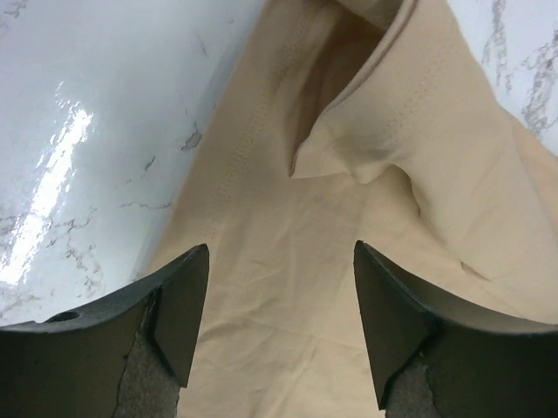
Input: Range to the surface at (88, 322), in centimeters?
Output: approximately 6.7 cm
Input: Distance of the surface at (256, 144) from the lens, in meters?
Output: approximately 0.166 m
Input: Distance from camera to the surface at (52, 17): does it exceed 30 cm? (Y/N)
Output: N
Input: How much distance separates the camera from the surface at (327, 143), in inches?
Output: approximately 6.4 in
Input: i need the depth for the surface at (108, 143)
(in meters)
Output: approximately 0.141 m
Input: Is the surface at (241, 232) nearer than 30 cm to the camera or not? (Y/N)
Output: Y
